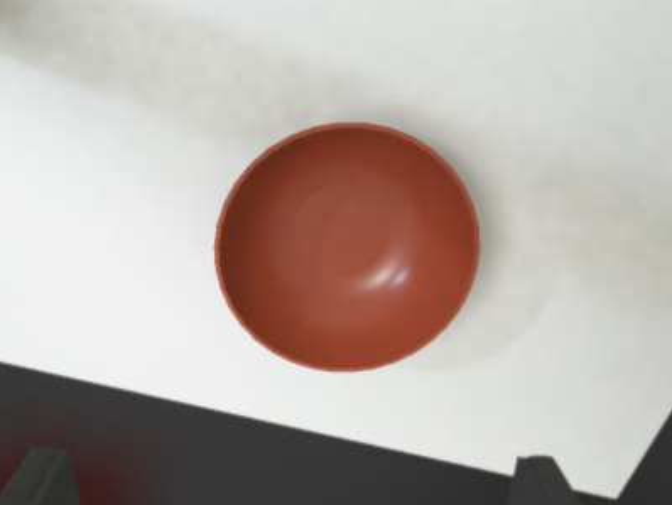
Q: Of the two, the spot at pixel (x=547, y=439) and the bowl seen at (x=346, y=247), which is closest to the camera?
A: bowl seen at (x=346, y=247)
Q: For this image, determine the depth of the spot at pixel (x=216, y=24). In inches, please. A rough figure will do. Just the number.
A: 16
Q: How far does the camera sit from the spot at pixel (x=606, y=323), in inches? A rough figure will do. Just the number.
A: 19
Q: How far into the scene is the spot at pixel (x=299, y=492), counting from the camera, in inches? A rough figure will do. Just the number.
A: 58
